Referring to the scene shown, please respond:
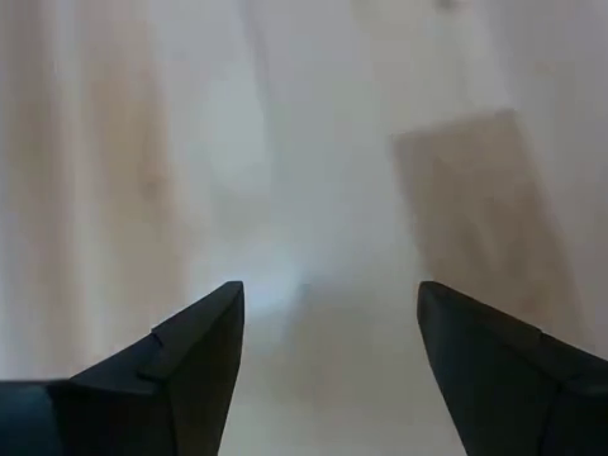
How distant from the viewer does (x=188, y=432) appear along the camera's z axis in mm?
68

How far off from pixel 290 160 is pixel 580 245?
0.105 meters

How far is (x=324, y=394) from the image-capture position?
142mm

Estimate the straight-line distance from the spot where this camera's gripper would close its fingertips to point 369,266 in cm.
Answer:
4.2

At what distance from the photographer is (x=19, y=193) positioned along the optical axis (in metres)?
0.170

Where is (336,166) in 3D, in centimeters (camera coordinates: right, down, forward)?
(1.2, -2.3, 15.5)

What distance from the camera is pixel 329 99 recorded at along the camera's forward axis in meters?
0.160

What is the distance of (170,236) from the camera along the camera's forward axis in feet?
0.520

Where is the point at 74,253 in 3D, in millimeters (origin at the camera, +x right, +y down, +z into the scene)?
(-93, 10, 162)

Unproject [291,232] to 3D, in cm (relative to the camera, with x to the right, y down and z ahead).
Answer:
(-0.5, 0.2, 15.3)

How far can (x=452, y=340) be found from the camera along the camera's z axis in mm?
87

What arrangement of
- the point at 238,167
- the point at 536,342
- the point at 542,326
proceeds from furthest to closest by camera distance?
the point at 238,167
the point at 542,326
the point at 536,342

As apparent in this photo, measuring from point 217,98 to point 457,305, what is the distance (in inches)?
4.89

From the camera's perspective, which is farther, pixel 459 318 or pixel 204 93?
pixel 204 93

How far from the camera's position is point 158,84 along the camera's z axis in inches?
6.69

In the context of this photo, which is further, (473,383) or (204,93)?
(204,93)

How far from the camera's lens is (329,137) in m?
0.157

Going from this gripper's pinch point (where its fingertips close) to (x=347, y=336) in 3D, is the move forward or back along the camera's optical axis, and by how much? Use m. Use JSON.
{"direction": "forward", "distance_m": 0.035}

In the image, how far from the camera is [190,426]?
68 mm

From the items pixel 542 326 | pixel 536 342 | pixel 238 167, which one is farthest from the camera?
pixel 238 167

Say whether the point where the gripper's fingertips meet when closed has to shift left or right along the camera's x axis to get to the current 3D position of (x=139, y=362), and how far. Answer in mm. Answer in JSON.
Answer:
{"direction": "left", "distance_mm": 33}

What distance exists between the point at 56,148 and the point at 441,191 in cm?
15.8

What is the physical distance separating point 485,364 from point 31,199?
17.9 cm

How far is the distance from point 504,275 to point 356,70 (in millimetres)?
93

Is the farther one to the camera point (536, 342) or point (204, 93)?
point (204, 93)

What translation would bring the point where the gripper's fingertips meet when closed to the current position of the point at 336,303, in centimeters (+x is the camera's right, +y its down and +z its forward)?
(0.4, 0.7, 3.7)
